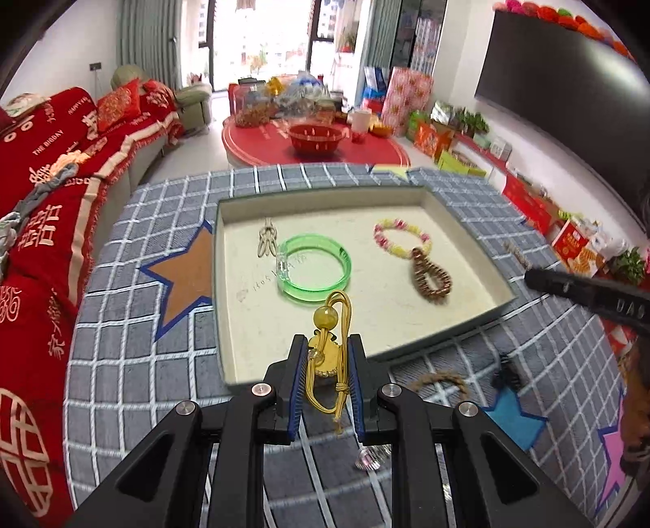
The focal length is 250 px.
What's the range from the camera to the amber bead at (326, 317) (m)?
=> 0.128m.
Report the point-to-point distance between the amber bead at (326, 317) and the grey tray at (227, 377). (in m)
=> 0.080m.
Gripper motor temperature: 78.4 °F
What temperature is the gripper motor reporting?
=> 78.4 °F
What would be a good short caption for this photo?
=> Gripper holding a yellow cord ornament
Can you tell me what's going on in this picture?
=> A black two-fingered gripper holds a yellow corded trinket over a checked cloth, near a pale tray of bracelets in a living room with a red-covered sofa.
Checking: how far is the grey tray at (227, 377) from my camera right now (m)?
=> 0.145m.
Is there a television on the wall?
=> Yes, a large dark screen is mounted on the wall at the right.
